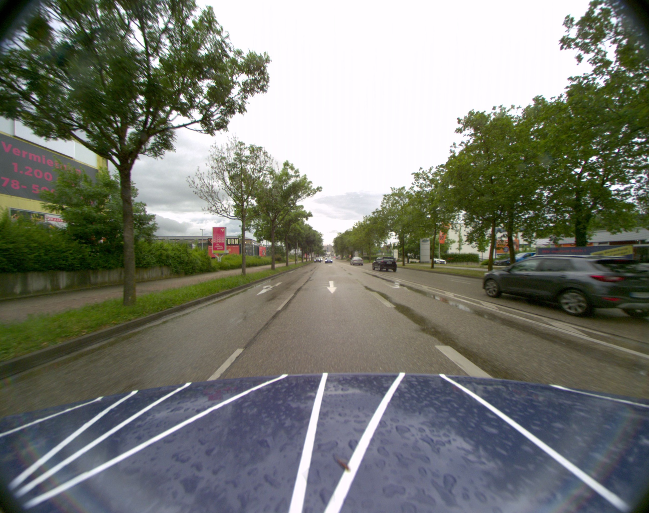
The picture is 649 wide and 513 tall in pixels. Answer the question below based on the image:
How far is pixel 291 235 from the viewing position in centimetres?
3236

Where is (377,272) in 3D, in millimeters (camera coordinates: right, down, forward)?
(5053, 1327, 22214)

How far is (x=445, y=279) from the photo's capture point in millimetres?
16570

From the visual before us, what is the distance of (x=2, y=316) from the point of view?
6297 mm

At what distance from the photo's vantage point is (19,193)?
52.5 feet

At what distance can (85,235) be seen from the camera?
10.4 metres

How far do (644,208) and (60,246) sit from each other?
111 feet

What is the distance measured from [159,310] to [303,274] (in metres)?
15.0

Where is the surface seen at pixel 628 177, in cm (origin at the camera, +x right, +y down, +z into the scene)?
(1777, -475, 1337)

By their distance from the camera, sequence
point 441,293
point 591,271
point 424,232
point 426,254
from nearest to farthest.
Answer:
point 591,271 < point 441,293 < point 424,232 < point 426,254

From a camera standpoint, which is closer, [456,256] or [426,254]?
[426,254]

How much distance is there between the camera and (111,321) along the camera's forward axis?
5.46 meters

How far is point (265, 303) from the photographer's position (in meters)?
8.56

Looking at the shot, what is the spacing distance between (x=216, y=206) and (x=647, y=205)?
2755 cm

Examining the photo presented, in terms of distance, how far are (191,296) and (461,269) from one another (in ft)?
84.6

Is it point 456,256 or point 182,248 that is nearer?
point 182,248

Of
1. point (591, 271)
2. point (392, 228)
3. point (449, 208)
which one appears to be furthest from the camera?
point (392, 228)

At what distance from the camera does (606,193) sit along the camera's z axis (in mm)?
14078

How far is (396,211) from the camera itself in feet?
116

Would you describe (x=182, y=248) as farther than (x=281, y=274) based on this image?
No

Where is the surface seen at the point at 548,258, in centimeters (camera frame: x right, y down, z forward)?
(1227, 0, 1253)

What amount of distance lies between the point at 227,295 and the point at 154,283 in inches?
260

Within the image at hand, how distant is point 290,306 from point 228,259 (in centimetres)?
2520
